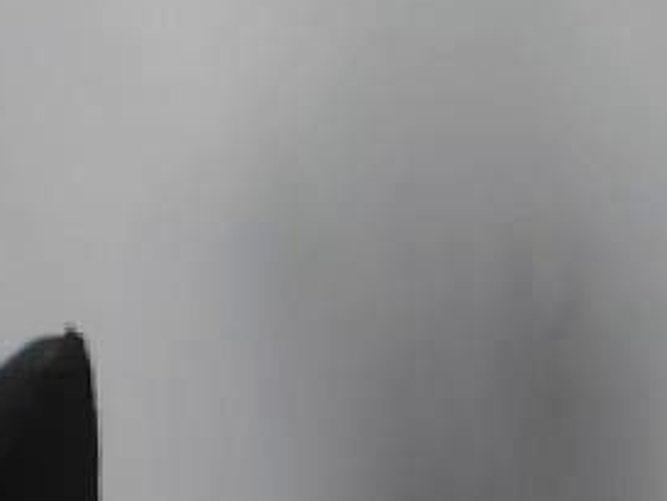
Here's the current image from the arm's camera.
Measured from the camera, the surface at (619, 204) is 0.301 meters away.
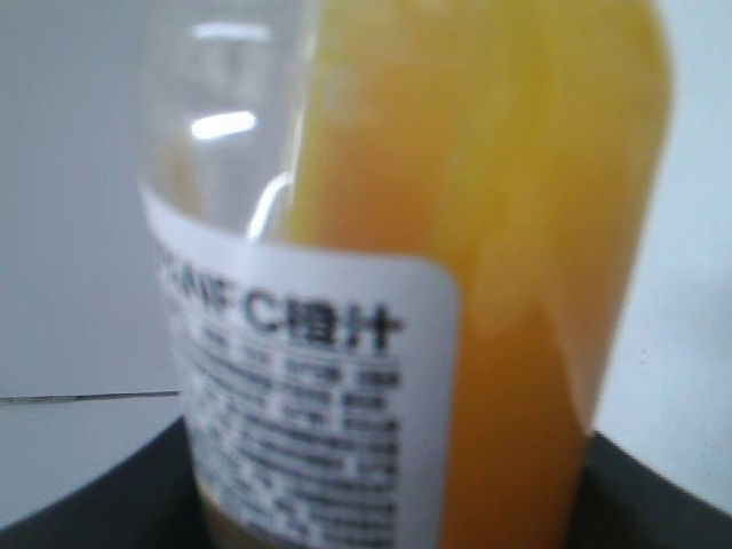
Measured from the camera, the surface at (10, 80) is 0.316 meters away.
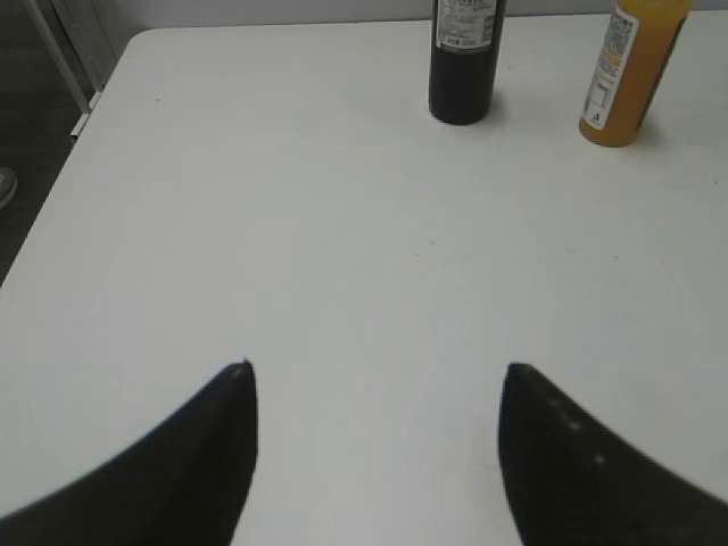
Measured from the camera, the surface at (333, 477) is 0.305 meters away.
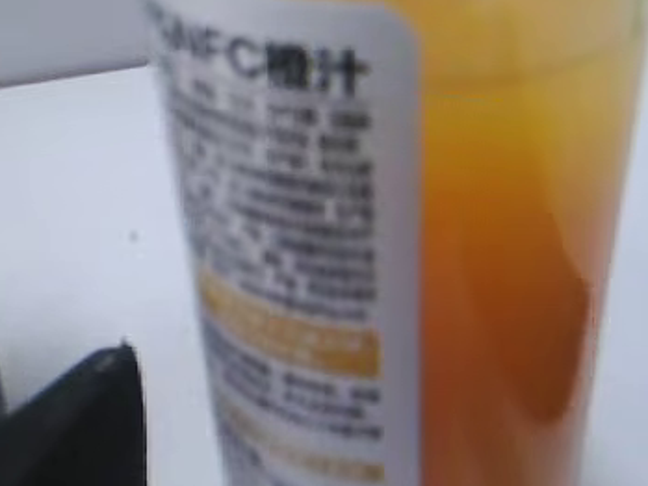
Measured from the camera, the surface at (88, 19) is 0.332 meters away.
